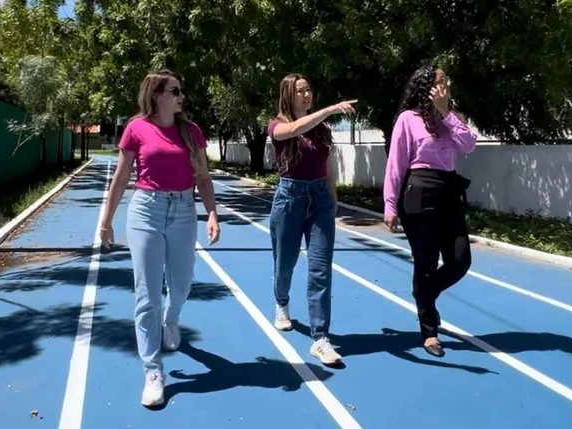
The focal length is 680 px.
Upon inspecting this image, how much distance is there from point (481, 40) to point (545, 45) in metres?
1.79

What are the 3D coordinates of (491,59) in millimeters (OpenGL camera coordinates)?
(3590, 2708, -11849)

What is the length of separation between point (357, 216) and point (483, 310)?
815 centimetres

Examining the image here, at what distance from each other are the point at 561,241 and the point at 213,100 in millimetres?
18788

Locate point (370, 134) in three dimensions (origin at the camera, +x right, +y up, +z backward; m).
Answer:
(4.20, 3.97, -33.67)

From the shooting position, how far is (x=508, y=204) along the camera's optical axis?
45.1 ft

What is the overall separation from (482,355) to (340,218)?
9.09 metres

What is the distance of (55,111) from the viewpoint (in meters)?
20.4

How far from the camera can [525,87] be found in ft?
40.6

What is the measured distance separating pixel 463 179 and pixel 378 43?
9104 millimetres

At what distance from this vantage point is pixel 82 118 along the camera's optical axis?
2450 centimetres

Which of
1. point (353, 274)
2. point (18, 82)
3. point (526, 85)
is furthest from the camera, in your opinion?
point (18, 82)

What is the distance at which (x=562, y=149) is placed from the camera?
40.1 feet

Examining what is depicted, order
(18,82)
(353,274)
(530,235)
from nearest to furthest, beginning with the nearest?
(353,274)
(530,235)
(18,82)

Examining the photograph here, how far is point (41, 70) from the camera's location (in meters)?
19.1

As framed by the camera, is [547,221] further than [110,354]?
Yes

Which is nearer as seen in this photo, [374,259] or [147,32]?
[374,259]

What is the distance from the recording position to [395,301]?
635 cm

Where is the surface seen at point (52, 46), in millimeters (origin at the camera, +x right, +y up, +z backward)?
(-7296, 5250, -21145)

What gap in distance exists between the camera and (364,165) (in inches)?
847

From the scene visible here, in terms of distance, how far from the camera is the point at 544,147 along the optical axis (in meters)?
12.8

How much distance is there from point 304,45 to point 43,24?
12.8m

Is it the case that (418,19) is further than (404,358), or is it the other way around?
(418,19)
